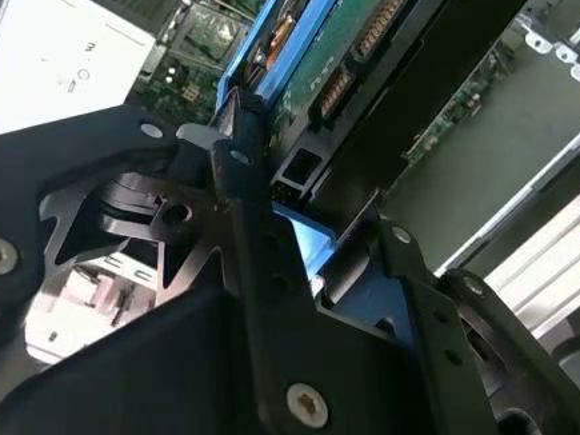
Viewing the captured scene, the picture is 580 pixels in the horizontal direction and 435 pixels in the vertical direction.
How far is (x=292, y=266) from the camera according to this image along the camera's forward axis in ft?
0.289

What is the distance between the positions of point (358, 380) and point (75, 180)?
0.055 meters

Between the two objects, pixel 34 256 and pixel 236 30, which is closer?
pixel 34 256

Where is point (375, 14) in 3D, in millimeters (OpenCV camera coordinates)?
(18, -43, 109)

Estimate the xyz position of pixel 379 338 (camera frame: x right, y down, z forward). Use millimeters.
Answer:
(15, 20, 92)

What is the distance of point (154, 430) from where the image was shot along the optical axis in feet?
0.201

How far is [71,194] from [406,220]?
1.322 ft

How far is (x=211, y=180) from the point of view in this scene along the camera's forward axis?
109 millimetres

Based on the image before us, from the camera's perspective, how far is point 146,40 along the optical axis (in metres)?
0.277

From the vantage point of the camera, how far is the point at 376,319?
4.19 inches

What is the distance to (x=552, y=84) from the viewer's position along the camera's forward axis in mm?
379

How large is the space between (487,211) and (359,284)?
0.909ft

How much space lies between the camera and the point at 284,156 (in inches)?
4.77

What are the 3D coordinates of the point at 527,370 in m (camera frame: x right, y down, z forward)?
(0.045, 0.029, 0.104)

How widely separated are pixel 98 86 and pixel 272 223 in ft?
0.772

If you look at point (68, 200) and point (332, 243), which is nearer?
point (68, 200)

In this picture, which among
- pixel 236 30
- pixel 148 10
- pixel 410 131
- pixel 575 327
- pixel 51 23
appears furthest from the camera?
pixel 575 327

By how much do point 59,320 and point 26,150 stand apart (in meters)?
0.612

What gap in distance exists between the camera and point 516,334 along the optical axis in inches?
4.40

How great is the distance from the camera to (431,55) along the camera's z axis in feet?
0.359

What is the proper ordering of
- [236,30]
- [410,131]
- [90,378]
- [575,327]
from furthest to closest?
1. [575,327]
2. [236,30]
3. [410,131]
4. [90,378]

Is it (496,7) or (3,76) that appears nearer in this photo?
(496,7)

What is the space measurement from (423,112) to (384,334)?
5.0cm
